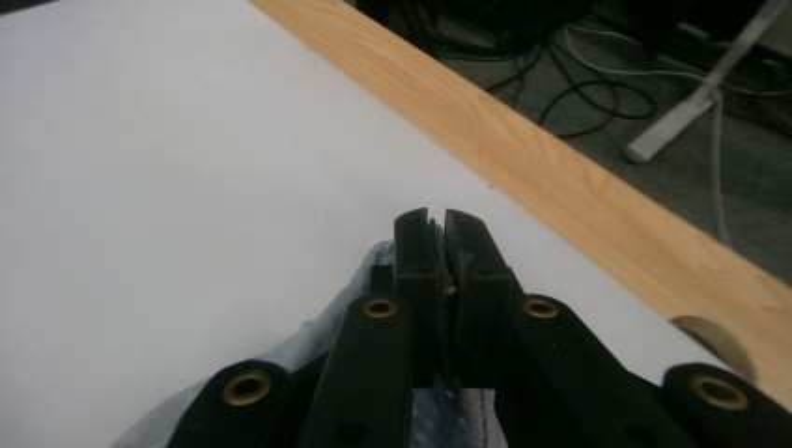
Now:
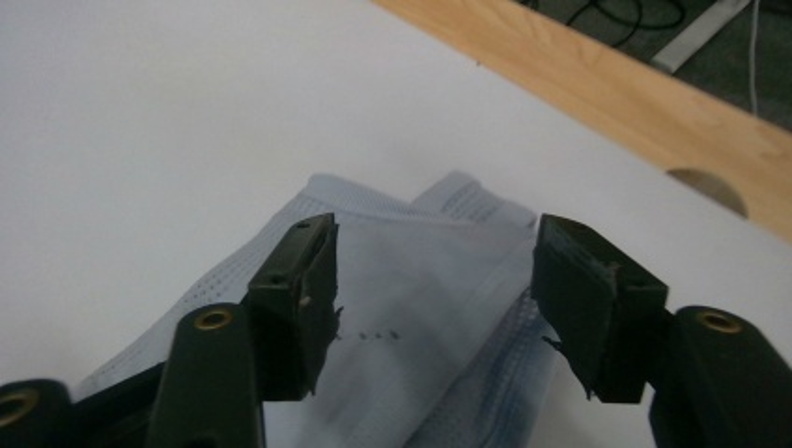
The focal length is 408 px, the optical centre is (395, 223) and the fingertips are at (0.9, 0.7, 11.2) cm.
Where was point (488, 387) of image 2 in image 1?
out of view
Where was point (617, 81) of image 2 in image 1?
[623, 212]
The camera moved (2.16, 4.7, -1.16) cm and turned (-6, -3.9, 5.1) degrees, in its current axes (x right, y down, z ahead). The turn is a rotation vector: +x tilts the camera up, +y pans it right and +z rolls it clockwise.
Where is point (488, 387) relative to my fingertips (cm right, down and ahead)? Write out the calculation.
Match in image 1: out of view, so can't triangulate
Depth by eye ≈ 16.0 cm
Right of the camera = (x - centre x) * depth / focal length = (488 - 395) * 16.0 / 408 = 3.6 cm
Down from the camera = (y - centre y) * depth / focal length = (387 - 223) * 16.0 / 408 = 6.4 cm
Offset = (right, down, depth) - fingertips = (3.6, 6.4, 16.0) - (0.9, 0.7, 11.2) = (2.7, 5.7, 4.8) cm
Between the fingers? no
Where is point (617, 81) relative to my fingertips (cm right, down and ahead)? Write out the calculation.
Match in image 1: (623, 212)
Lens distortion: small
With the camera's turn undone = (623, 212) rotated by (6, 3.9, -5.1) degrees = (660, 145)
Parallax in y = 145 - 81 = 64 px
Pixels from centre = 145 - 223 = -78 px
Depth = (focal length * move down - pixels from centre * move ahead) / parallax = (408 * 4.7 - (-78) * (-1.16)) / 64 = (1917.6 - 90.48) / 64 = 1827.12 / 64 = 28.5 cm
Right of the camera ≈ 15.6 cm
Down from the camera ≈ -10.1 cm
Offset = (right, down, depth) - fingertips = (15.6, -10.1, 28.5) - (0.9, 0.7, 11.2) = (14.7, -10.8, 17.3) cm
Between the fingers? no
